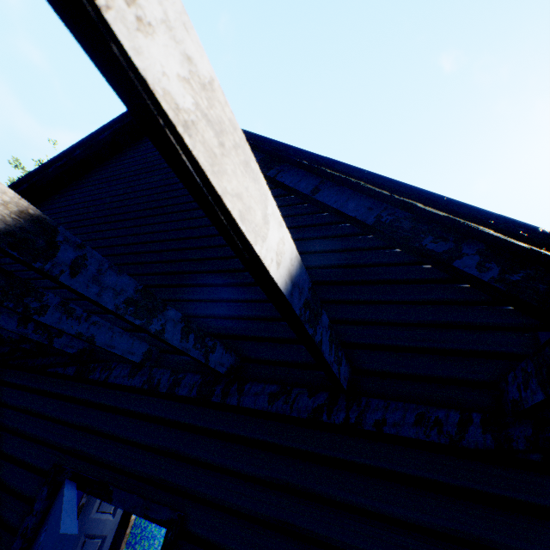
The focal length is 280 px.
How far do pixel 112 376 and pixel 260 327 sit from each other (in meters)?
1.34

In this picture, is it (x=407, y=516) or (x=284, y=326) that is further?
(x=284, y=326)

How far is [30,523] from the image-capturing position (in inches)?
74.2

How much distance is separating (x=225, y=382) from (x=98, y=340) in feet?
2.99

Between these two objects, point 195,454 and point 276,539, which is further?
point 195,454

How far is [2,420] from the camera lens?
2.54 metres

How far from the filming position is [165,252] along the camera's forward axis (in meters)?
3.12

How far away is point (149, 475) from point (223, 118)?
219 centimetres

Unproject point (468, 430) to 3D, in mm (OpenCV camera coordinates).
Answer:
(940, 752, 1334)

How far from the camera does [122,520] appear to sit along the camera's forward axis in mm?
4691

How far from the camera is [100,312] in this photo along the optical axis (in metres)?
2.93

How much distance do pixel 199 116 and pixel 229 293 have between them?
2.09 meters

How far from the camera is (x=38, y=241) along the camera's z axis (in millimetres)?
896

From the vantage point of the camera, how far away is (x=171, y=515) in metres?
1.61

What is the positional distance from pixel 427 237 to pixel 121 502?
8.21 feet

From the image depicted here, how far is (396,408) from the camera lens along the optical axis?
4.87 ft

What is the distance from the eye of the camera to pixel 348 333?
1862mm

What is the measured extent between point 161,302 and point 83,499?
4571mm

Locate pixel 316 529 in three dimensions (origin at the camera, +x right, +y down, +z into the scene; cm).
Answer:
(21, 127, 137)

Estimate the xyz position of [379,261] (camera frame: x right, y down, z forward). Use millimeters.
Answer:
(793, -101, 2088)

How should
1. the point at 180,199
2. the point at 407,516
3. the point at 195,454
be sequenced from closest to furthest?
1. the point at 407,516
2. the point at 195,454
3. the point at 180,199

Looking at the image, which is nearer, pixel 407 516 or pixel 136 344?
pixel 407 516

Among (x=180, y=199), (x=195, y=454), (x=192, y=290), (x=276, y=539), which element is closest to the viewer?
(x=276, y=539)
